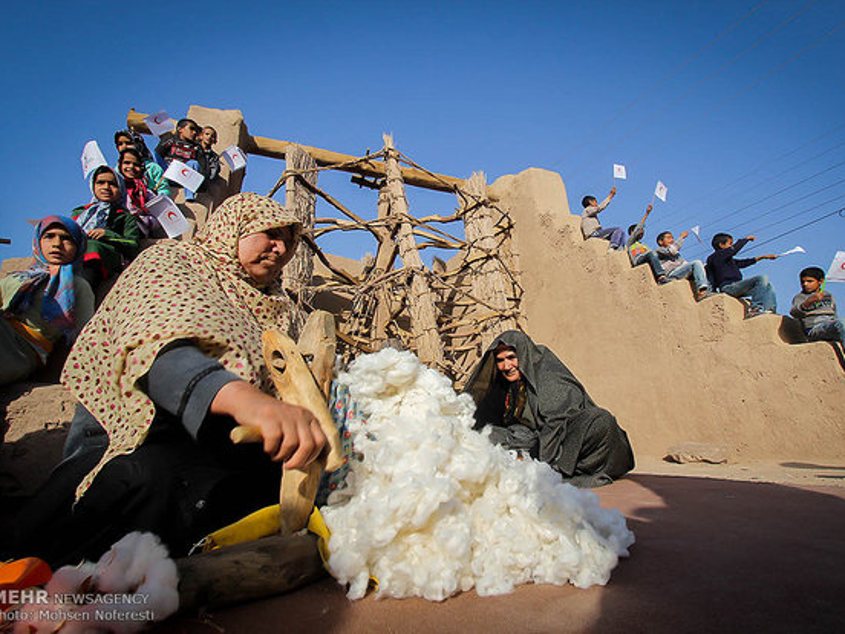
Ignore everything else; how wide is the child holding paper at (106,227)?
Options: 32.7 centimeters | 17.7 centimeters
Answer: 32.7 centimeters
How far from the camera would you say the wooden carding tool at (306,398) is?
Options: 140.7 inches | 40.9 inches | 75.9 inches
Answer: 40.9 inches
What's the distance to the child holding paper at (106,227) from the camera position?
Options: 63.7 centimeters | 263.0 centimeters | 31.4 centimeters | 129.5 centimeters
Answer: 263.0 centimeters
